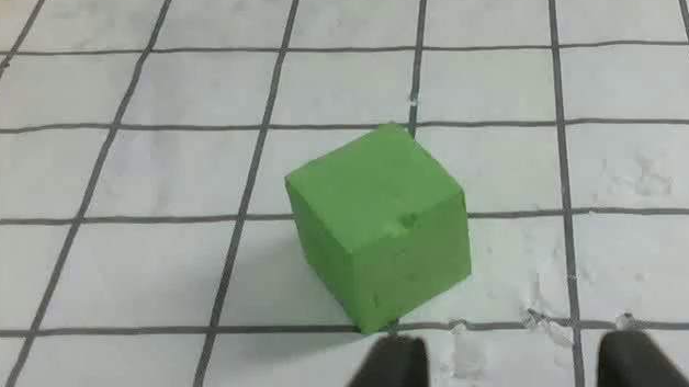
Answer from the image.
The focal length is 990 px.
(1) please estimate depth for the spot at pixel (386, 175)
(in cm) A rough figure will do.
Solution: about 26 cm
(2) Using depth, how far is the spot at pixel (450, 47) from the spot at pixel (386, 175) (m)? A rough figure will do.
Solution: about 0.11 m
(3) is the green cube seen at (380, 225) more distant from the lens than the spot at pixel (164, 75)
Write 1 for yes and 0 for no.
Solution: 0
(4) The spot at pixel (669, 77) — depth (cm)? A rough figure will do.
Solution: about 32 cm
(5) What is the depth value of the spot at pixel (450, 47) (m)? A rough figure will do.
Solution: about 0.35 m
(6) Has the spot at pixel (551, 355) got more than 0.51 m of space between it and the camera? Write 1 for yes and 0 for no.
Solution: 0
